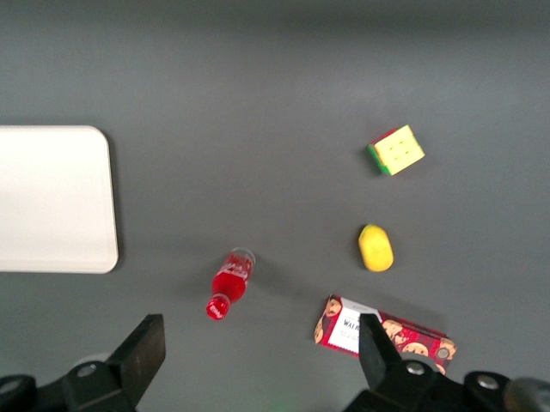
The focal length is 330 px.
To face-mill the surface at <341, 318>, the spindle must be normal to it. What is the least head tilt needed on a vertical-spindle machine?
2°
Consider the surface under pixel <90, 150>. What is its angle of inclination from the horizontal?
0°
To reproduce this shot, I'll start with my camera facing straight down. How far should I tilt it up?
10°
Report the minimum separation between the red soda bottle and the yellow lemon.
7.2 inches
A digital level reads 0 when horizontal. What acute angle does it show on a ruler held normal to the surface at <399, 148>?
87°
